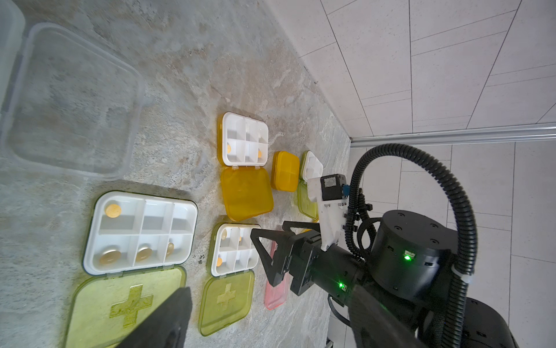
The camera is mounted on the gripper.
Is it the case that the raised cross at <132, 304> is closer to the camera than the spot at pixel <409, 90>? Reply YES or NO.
YES

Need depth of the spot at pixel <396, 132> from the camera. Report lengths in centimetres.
66.5

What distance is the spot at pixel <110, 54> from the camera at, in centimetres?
16.6

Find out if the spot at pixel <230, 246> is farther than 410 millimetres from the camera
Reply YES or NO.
NO

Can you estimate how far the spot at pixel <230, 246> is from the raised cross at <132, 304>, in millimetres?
124

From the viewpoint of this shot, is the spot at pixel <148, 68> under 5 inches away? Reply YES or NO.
NO

